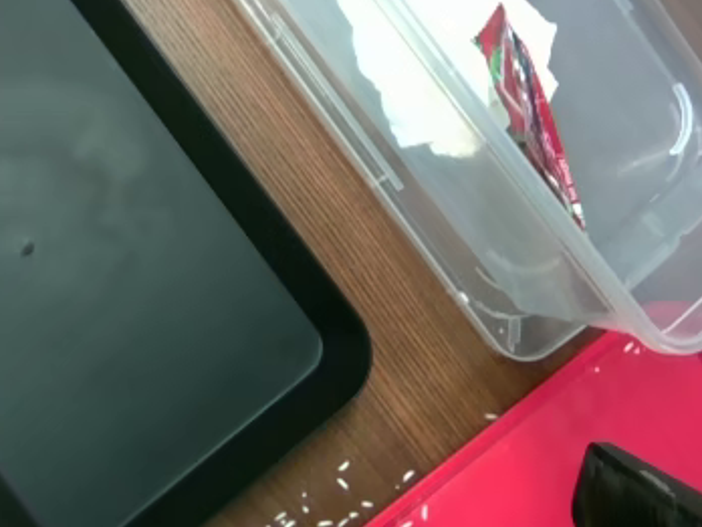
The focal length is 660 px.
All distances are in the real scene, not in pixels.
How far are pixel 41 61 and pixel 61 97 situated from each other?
0.063 feet

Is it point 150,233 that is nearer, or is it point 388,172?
point 150,233

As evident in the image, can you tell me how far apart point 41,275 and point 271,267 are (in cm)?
10.4

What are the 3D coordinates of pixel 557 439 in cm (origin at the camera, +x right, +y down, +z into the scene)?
(10.2, 8.8, 34.5)

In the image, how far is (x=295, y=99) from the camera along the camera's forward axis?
0.317 m

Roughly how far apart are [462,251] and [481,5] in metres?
0.127

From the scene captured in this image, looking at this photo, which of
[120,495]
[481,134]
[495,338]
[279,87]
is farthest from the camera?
[495,338]

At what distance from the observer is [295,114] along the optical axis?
1.039 ft

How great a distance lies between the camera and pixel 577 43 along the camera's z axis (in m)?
0.365

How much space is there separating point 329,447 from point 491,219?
12.8 cm

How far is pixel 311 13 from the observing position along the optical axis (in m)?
0.311

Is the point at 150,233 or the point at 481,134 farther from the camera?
the point at 150,233

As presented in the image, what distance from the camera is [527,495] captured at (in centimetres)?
33.8

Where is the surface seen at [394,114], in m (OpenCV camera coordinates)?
(0.019, -0.070, 0.309)

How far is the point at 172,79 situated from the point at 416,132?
11.4 cm

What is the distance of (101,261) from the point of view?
0.283m

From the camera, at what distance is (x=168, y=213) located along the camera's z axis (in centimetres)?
29.4

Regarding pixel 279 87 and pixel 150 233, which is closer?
pixel 150 233

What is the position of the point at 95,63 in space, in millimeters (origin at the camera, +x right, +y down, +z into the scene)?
(-118, -92, 287)

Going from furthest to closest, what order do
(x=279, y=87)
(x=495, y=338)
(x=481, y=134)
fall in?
1. (x=495, y=338)
2. (x=279, y=87)
3. (x=481, y=134)

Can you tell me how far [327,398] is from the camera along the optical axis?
0.308 m

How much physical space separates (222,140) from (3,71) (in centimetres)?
10.4

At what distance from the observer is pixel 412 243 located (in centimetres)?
33.1
